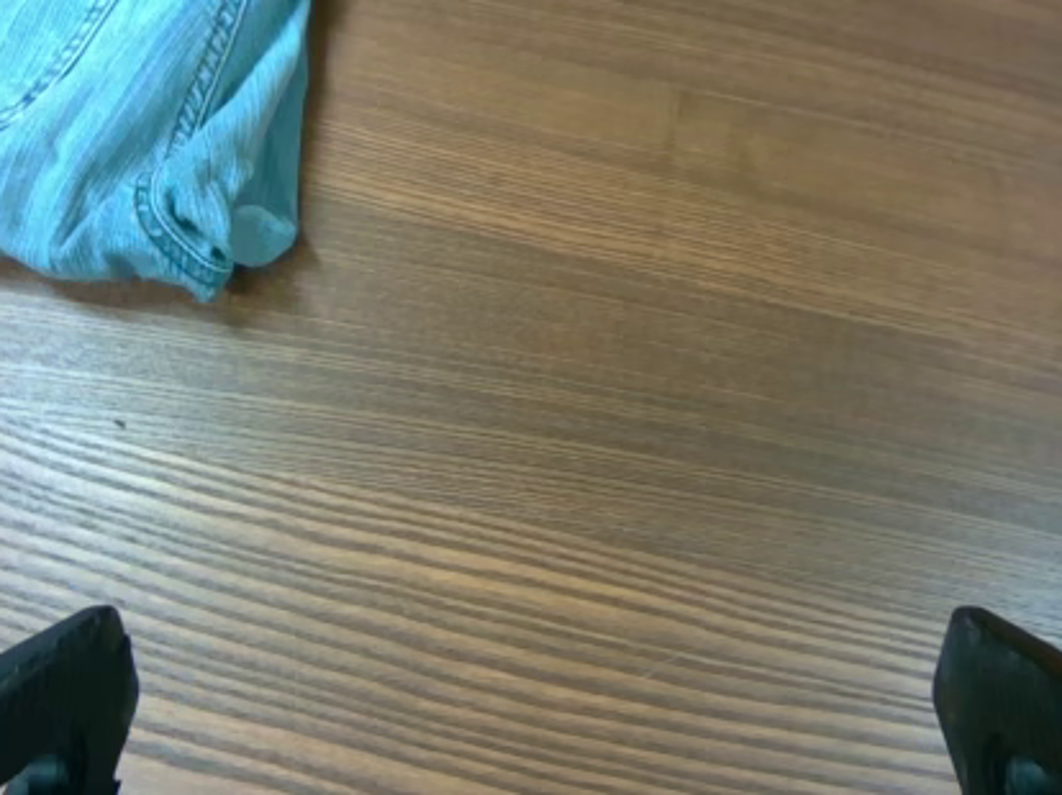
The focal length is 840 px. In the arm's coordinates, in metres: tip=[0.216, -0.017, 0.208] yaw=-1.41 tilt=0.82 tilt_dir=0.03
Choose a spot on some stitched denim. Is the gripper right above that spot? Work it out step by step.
Stitched denim: pixel (14, 60)
Spot straight below the gripper: (447, 659)
Error right in the picture ≈ -0.182 m
Error up in the picture ≈ 0.216 m
Picture right, in the arm's axes = (cos(yaw), sin(yaw)) = (cos(-1.41), sin(-1.41)) = (0.160, -0.987)
Picture up, in the arm's axes = (-sin(yaw), cos(yaw)) = (0.987, 0.160)
Move = error right * picture right + error up * picture up = -0.182 * (0.160, -0.987) + 0.216 * (0.987, 0.160) = (0.184, 0.214) m
New position = tip + move = (0.216, -0.017) + (0.184, 0.214) = (0.400, 0.197) m
Distance to move = sqrt(0.184^2 + 0.214^2) = 0.282 m
Lined up (within 0.02 m)? 0.282 >= 0.02, so no
